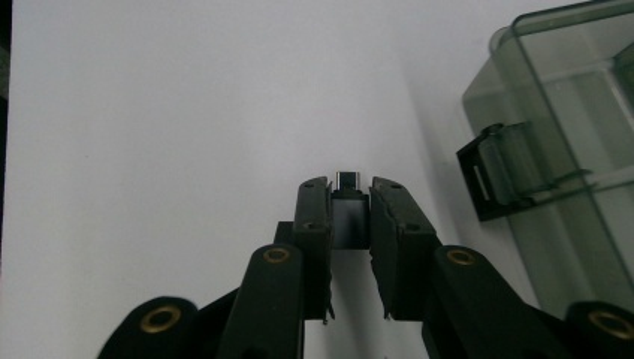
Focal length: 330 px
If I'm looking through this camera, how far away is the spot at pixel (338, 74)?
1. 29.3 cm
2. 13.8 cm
2.
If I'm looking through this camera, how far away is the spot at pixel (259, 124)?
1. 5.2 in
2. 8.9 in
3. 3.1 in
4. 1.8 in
1.
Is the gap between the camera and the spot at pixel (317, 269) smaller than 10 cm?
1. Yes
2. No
1.
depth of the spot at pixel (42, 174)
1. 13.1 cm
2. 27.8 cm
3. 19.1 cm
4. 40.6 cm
1.
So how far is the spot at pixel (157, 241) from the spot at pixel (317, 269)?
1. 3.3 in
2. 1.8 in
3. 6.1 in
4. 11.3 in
1.
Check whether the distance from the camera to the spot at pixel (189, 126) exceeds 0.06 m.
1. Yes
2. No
1.
